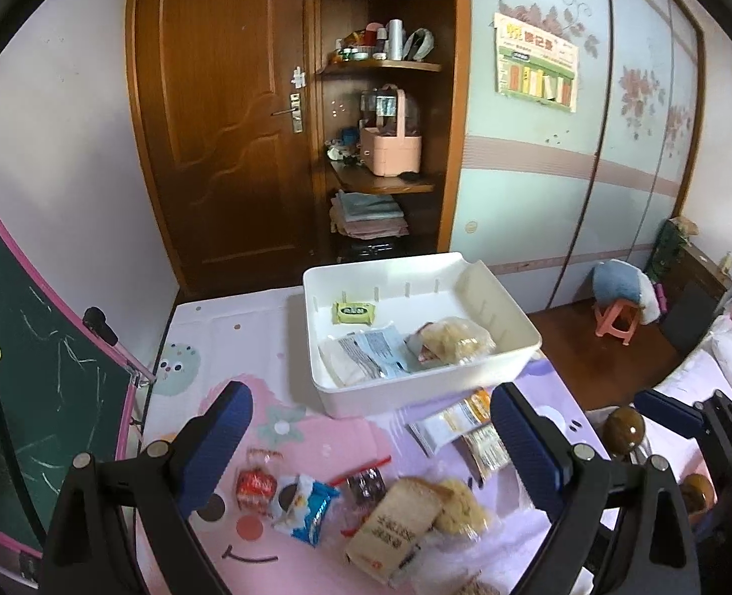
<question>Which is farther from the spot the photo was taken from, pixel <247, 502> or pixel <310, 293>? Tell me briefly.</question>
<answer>Pixel <310, 293>.</answer>
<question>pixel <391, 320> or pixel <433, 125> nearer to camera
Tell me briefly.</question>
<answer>Pixel <391, 320>, it seems.</answer>
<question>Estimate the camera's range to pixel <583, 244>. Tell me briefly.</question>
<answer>Roughly 51.1 inches.</answer>
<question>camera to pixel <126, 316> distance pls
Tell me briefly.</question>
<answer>About 39.2 inches from the camera.</answer>
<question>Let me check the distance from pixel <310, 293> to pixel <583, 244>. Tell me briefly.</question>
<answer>About 58.5 inches apart.</answer>
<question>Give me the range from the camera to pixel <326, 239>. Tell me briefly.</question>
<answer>The depth is 66.1 inches.</answer>
